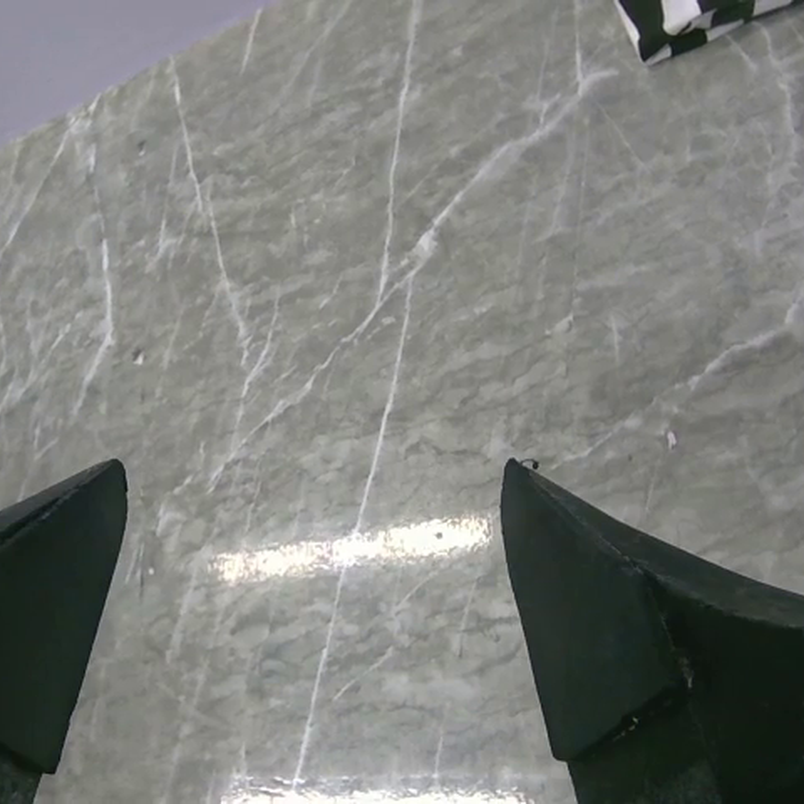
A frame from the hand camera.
Which way is the striped cloth at pixel (x=664, y=29) from the fingertips, left or right, and how far? [centimeters] Use a full sentence.
The arm's lateral step to align the jaws with the striped cloth at pixel (x=664, y=29) is 18.9 cm to the right.

Forward distance along the gripper's axis, fingertips to the striped cloth at pixel (x=664, y=29)? [centimeters] Use a full sentence.
The fingertips would come level with the striped cloth at pixel (x=664, y=29) after a forward move of 31.4 cm.

